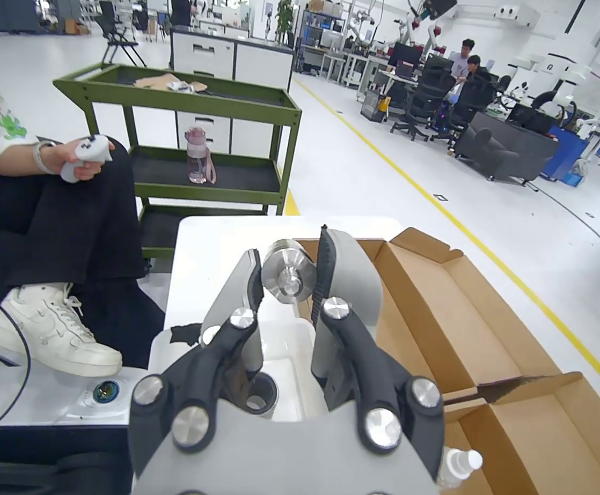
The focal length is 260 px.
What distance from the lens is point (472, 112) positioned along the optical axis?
11.169ft

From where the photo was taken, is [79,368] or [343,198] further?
[343,198]

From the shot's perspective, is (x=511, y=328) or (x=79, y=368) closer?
(x=79, y=368)

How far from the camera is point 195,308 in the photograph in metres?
0.44

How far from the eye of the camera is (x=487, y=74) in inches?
121.90

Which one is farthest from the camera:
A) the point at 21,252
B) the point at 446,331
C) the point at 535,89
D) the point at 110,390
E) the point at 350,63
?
the point at 350,63

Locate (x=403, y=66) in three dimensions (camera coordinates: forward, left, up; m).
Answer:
(3.528, -1.471, 2.594)

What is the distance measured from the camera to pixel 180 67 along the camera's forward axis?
4.915 ft

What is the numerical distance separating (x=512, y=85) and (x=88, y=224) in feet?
15.07

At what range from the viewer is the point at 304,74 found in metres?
5.60

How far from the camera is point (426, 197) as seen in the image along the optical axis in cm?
229.7

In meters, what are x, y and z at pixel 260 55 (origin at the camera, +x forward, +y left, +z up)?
(1.523, 0.249, 1.177)

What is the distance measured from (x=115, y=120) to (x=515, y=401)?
314.6cm

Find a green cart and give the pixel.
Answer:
[178,139]

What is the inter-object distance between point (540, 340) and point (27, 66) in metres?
5.73

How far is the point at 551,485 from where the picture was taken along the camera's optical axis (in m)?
0.26

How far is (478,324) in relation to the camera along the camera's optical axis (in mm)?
495

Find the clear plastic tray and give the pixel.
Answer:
(285, 353)

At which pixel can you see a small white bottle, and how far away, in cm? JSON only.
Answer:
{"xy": [460, 463], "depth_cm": 22.0}

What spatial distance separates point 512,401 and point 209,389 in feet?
1.54
